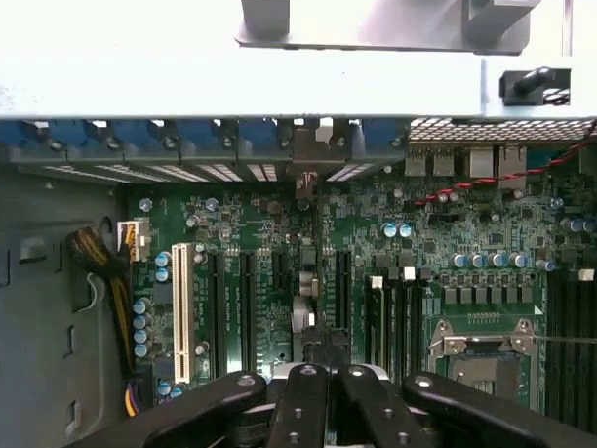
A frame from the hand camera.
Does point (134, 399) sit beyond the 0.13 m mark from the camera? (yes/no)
Yes
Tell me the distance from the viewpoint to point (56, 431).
Roughly 17.6 cm from the viewpoint.
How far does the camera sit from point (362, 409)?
8.7 cm from the camera.
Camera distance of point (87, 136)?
About 12.6 cm from the camera.
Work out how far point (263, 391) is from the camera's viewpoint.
Around 10.1 cm.
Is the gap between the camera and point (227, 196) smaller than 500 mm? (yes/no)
Yes
